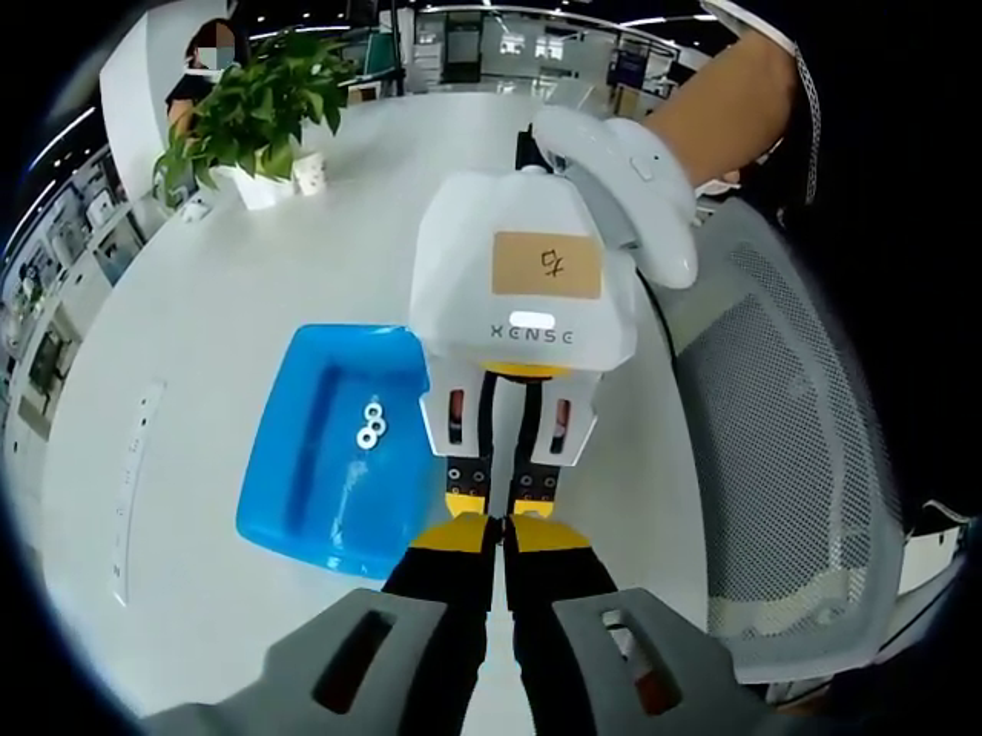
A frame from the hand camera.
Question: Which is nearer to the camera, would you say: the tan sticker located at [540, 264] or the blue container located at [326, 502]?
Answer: The tan sticker.

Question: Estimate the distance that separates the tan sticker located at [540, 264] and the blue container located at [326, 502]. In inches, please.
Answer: 9 inches.

